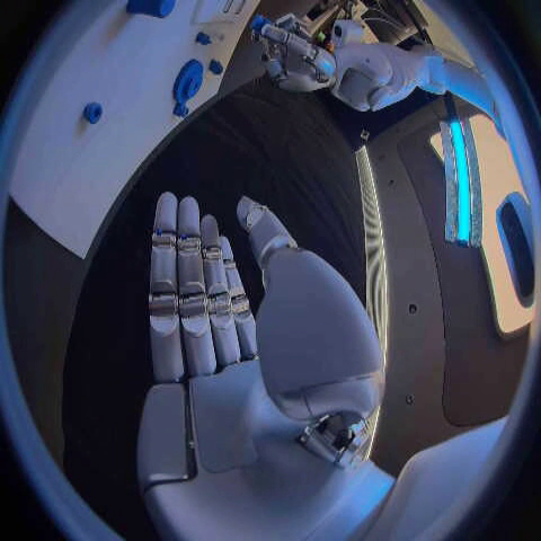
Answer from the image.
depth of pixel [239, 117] 785 millimeters or so.
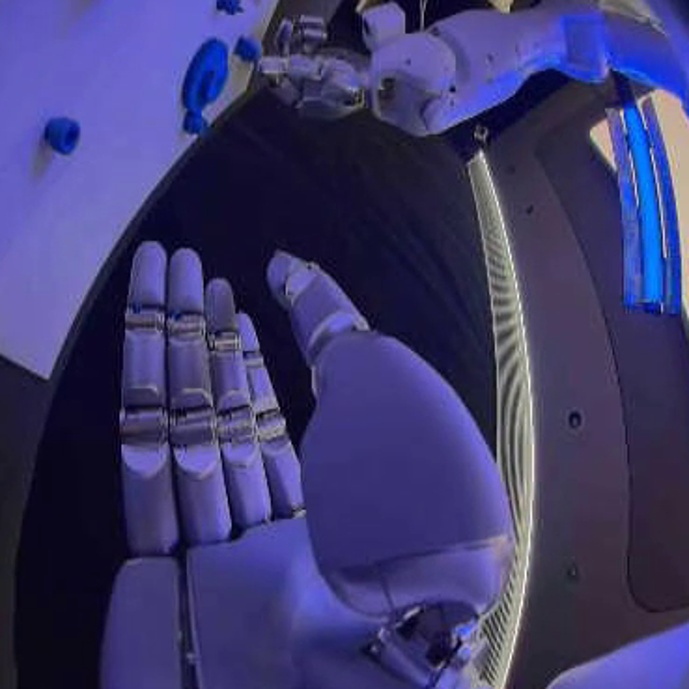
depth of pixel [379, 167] 1206 millimeters or so.
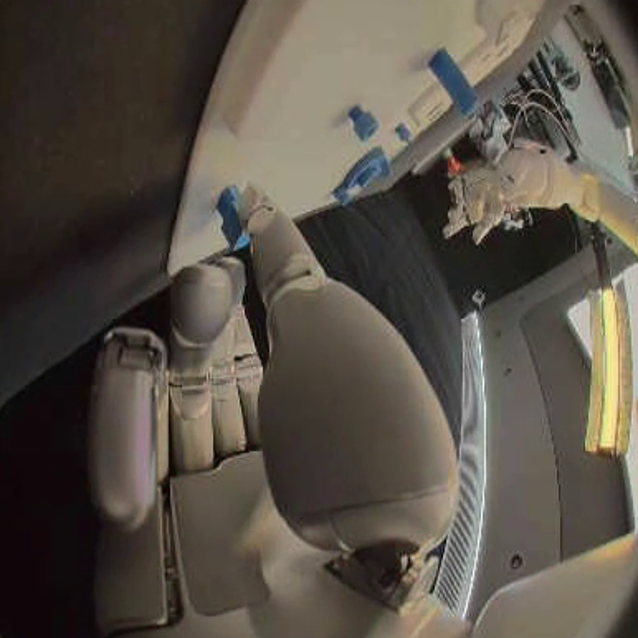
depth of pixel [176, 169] 81 millimeters or so.
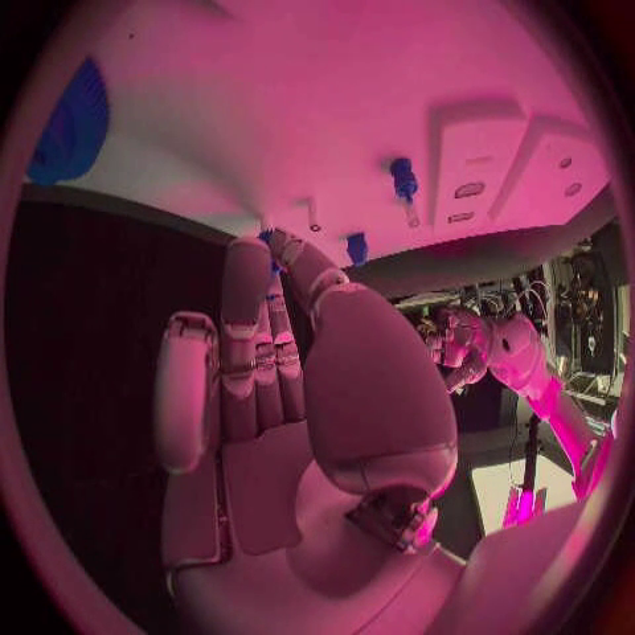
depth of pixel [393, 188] 107 millimeters or so.
